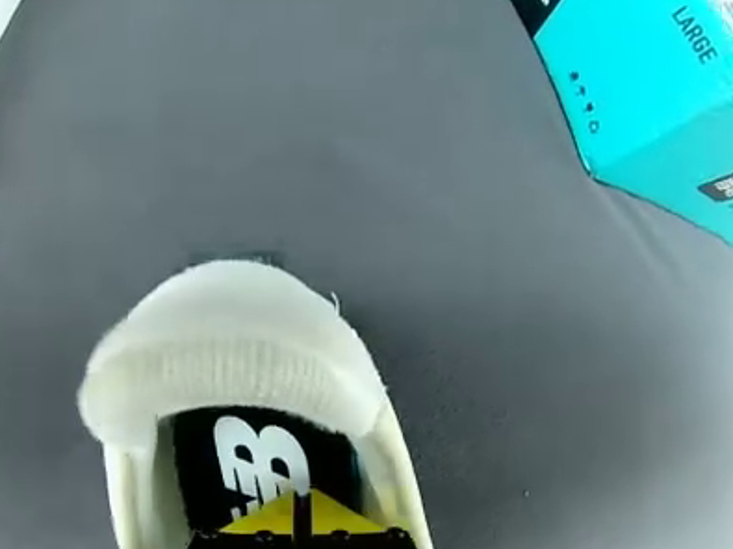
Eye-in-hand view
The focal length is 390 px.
Say the depth of the dark insole near [225, 451].

10.3 cm.

From the viewpoint of this shot, is pixel [153, 219] under 40 cm away?

Yes.

How far do you reckon pixel [366, 316] is from the dark insole near [225, 451]?

8.5 cm.

